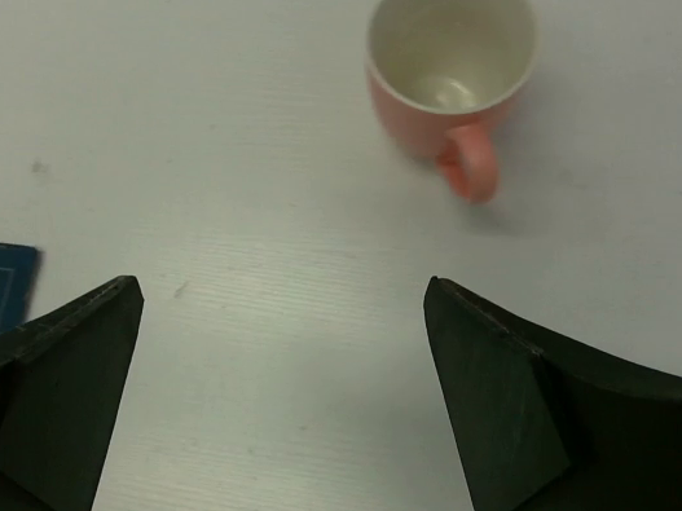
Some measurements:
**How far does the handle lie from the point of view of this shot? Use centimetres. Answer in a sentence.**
It's about 24 centimeters away.

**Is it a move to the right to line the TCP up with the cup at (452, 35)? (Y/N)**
Y.

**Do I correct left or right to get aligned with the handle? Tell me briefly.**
Right, that's it.

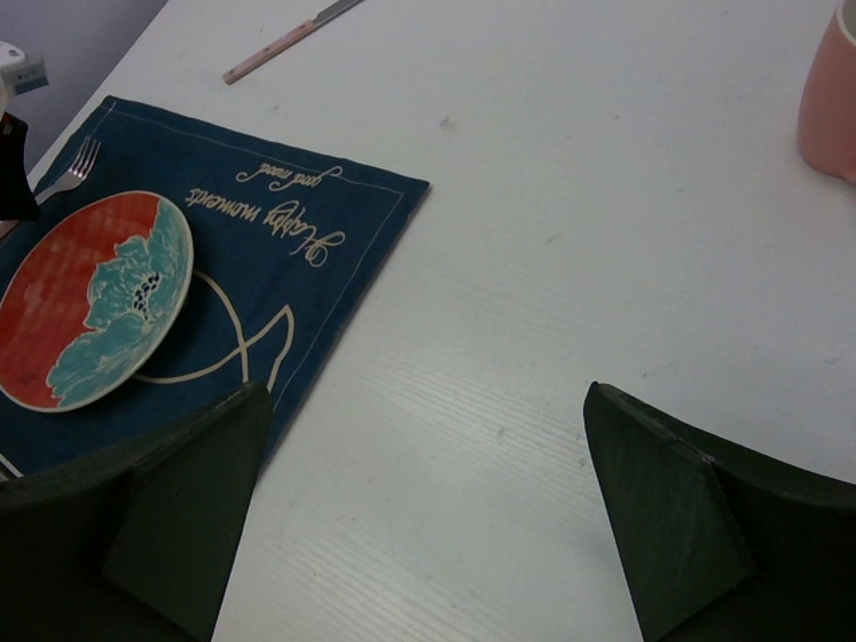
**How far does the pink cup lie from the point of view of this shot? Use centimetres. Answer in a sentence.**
It's about 31 centimeters away.

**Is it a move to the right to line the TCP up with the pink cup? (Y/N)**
Y.

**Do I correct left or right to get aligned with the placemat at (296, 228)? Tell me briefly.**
Left, that's it.

